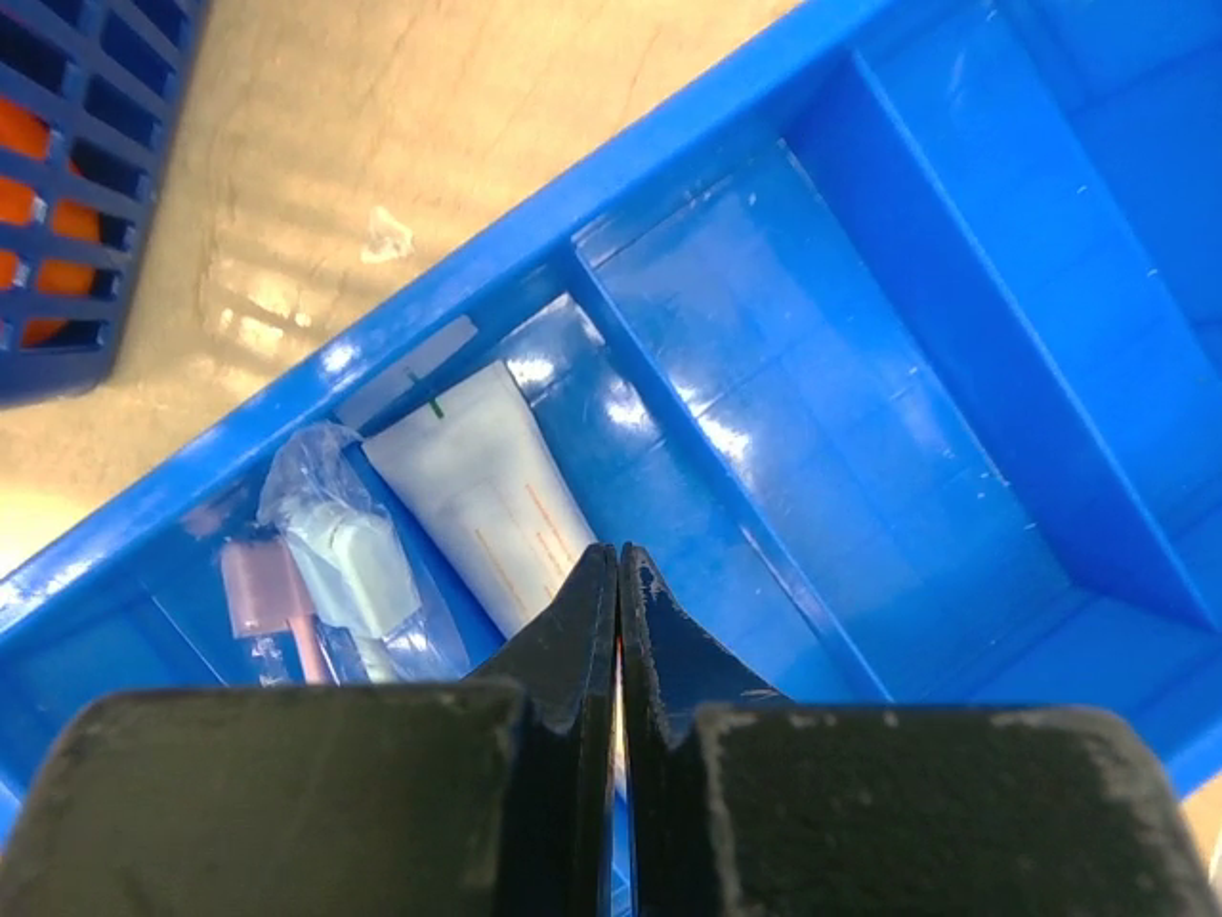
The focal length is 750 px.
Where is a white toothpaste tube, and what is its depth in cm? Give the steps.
Location: (478, 501)
Edge pixels: (434, 541), (555, 464)
Apparent size = sqrt((555 - 434)^2 + (541 - 464)^2) = 143 px
True size: about 4.2 cm
Distance from the camera = focal length * true size / apparent size = 750 * 4.2 / 143 = 22.0 cm
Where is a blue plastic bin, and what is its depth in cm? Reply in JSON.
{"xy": [917, 287], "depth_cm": 22.5}
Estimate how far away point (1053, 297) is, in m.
0.244
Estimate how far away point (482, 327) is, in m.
0.191
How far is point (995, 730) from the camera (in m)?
0.032
